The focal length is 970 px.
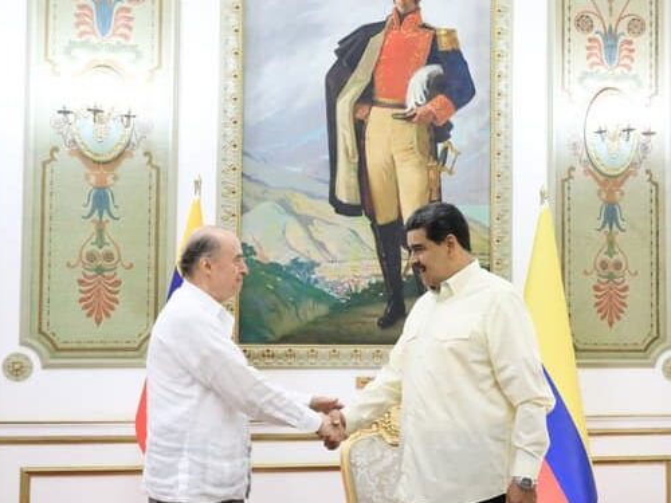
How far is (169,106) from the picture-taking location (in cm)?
429

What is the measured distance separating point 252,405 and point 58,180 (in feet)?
6.42

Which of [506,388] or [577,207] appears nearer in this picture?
[506,388]

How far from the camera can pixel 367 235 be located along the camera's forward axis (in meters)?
4.38

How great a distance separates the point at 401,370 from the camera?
3102mm

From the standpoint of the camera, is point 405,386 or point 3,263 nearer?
point 405,386

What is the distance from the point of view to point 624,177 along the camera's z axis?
4562 millimetres

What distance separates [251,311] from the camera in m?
4.31

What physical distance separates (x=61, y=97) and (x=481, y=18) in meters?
1.92

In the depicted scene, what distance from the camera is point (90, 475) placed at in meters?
4.17

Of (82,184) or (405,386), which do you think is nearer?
(405,386)

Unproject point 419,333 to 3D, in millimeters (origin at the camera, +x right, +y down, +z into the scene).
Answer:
(248, 242, 2867)

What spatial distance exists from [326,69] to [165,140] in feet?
2.59

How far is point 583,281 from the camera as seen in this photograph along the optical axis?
4512 millimetres

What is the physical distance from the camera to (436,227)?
2776mm

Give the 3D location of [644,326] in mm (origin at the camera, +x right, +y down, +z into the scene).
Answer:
(1456, 354, 4541)

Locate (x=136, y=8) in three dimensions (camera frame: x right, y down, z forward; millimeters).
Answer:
(-881, -1075, 4316)

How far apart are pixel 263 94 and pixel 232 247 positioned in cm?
168

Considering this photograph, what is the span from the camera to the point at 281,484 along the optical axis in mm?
4256

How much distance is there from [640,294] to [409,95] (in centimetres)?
144

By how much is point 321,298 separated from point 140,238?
0.84m
